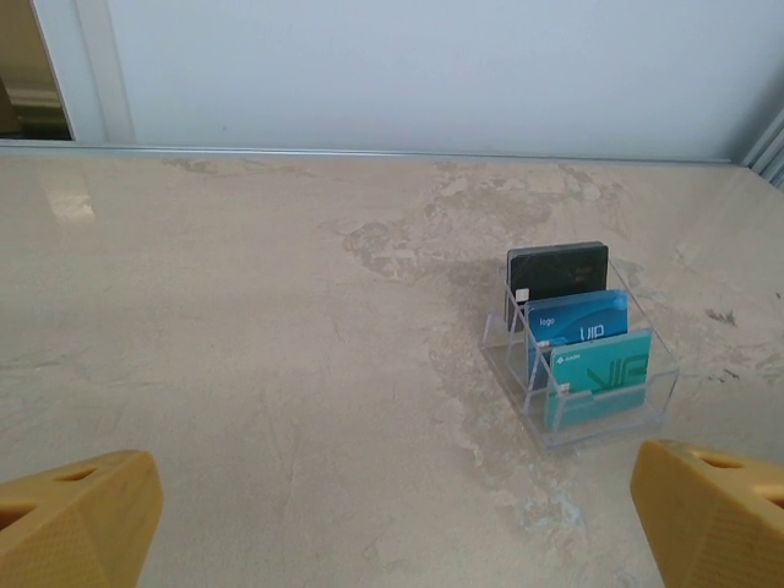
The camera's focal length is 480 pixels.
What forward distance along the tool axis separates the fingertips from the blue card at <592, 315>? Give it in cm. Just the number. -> 22.6
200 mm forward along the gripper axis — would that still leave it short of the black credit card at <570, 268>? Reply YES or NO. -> YES
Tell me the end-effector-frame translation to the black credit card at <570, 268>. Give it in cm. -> right 13.2; down 6.7; forward 25.3
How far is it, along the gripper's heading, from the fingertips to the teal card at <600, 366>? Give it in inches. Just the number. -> 7.8
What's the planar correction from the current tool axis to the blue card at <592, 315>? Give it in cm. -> right 14.2; down 9.1
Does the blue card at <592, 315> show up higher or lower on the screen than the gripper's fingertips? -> higher
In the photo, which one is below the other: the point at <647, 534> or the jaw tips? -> the point at <647, 534>
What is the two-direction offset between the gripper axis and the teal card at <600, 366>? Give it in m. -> right 0.142; down 0.115
